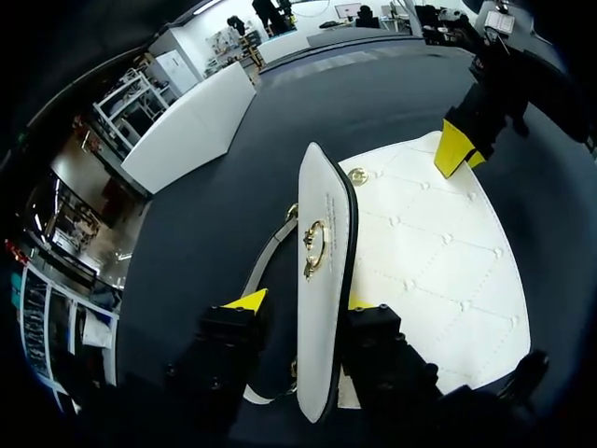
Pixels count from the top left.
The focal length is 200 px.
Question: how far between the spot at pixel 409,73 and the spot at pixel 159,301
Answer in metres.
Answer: Somewhere around 0.731 metres.

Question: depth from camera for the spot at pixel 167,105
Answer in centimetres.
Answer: It's roughly 265.0 centimetres from the lens.

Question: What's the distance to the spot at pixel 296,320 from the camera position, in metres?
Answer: 0.165 metres from the camera.

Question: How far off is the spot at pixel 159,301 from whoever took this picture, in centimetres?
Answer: Roughly 24.6 centimetres.

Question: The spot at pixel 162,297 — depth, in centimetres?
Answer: Close to 24.7 centimetres.

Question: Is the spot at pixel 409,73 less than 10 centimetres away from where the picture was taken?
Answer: Nope.

